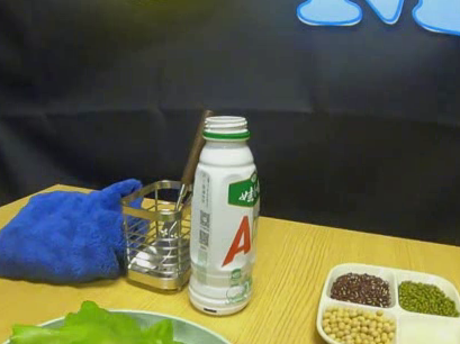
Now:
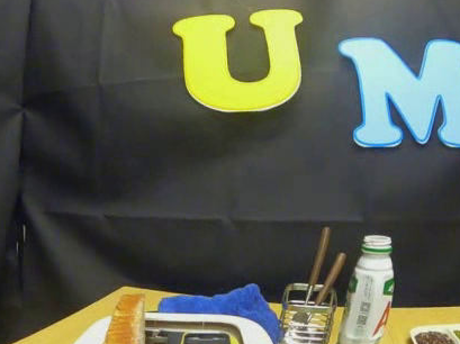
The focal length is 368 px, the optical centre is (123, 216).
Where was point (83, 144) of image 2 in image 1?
[24, 50]
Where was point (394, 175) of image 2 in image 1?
[352, 59]
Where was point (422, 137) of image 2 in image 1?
[389, 17]
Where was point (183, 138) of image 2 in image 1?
[111, 31]
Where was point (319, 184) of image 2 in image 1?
[256, 70]
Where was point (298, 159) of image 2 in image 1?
[230, 42]
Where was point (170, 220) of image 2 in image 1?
[101, 117]
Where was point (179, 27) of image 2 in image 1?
out of view
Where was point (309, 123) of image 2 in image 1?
[244, 3]
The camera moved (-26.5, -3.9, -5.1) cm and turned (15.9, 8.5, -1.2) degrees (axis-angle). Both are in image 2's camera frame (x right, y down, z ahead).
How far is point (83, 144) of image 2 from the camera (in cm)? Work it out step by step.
In image 1: (24, 50)
Lens distortion: too large to triangulate
Depth by eye ≈ 91.8 cm
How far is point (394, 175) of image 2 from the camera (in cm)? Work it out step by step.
In image 1: (352, 59)
Lens distortion: too large to triangulate
Depth by eye ≈ 60.5 cm
